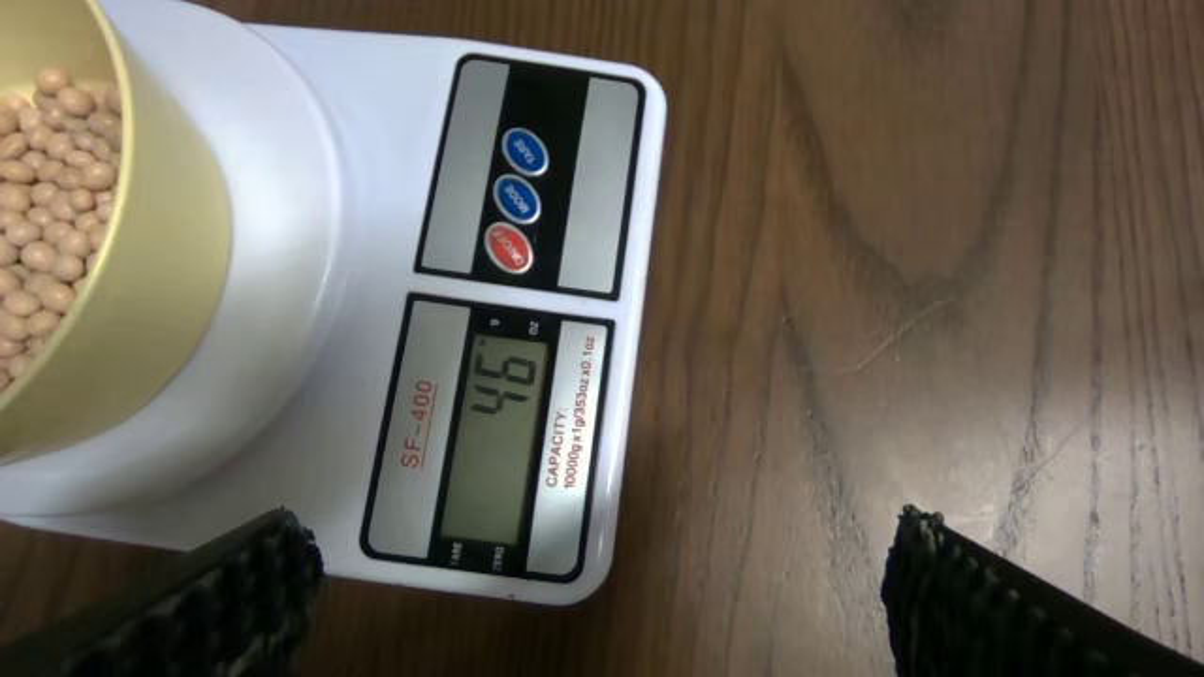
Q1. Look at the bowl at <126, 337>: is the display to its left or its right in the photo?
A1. right

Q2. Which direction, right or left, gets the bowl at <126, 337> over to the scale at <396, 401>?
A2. right

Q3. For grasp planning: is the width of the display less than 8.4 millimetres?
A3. no

